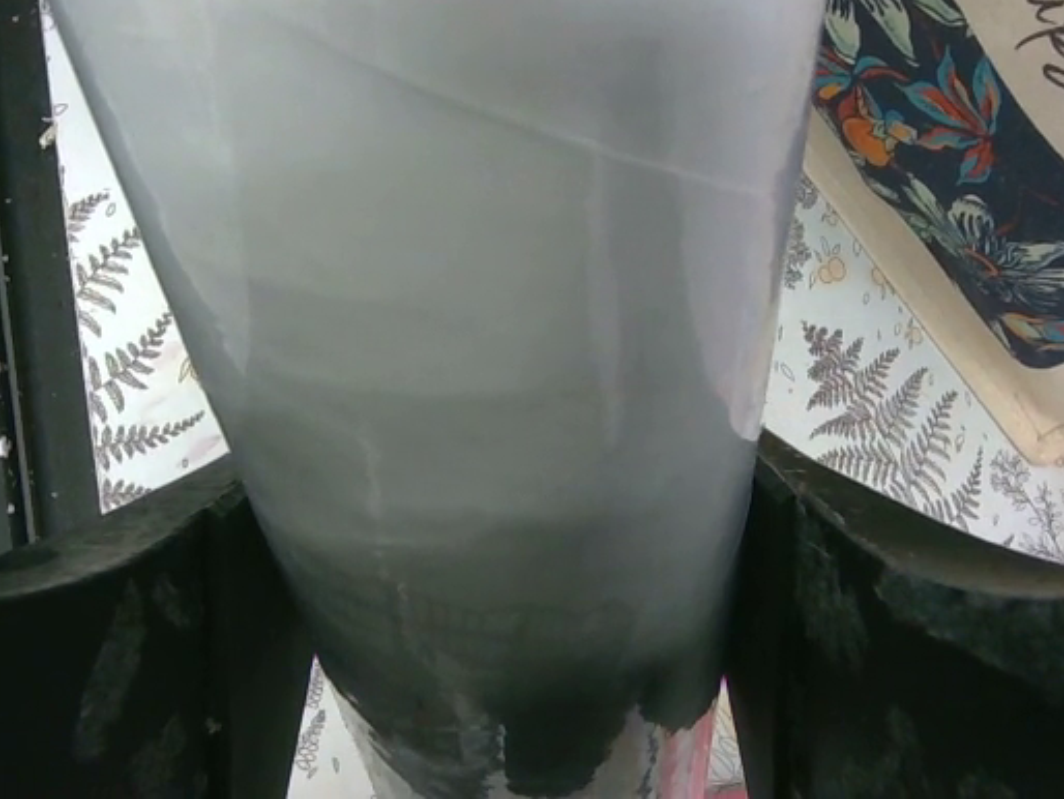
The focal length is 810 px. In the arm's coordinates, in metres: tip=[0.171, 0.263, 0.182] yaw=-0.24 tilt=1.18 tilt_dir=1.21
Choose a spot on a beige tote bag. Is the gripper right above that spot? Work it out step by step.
Beige tote bag: at (994, 127)
Going straight down, the gripper lands at: (512, 416)
Error right in the image ≈ 0.176 m
Error up in the image ≈ 0.109 m
Image right, in the arm's axes = (cos(yaw), sin(yaw)) = (cos(-0.24), sin(-0.24)) = (0.971, -0.238)
Image up, in the arm's axes = (-sin(yaw), cos(yaw)) = (0.238, 0.971)
Move = error right * image right + error up * image up = 0.176 * (0.971, -0.238) + 0.109 * (0.238, 0.971) = (0.197, 0.064) m
Goal = tip + move = (0.171, 0.263) + (0.197, 0.064) = (0.368, 0.327) m
Length of the move = sqrt(0.197^2 + 0.064^2) = 0.207 m
Lined up (within 0.02 m)? 0.207 >= 0.02, so no
